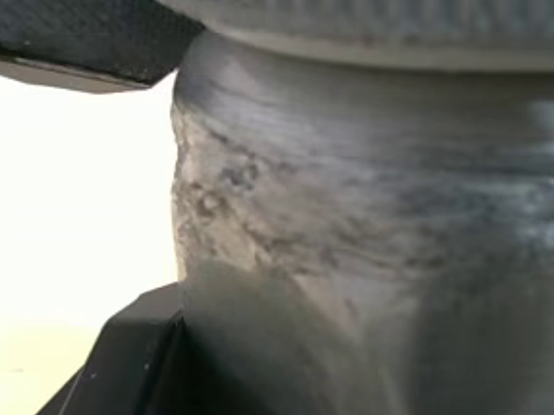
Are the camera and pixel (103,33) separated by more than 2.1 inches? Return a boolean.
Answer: True
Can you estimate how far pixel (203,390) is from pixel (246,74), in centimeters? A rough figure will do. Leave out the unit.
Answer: 3
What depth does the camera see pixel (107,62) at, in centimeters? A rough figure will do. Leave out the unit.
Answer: 8
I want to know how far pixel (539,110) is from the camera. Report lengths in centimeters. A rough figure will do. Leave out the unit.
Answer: 5
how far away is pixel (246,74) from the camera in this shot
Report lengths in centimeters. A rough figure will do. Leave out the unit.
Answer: 6
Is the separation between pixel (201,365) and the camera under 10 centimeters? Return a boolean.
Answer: True
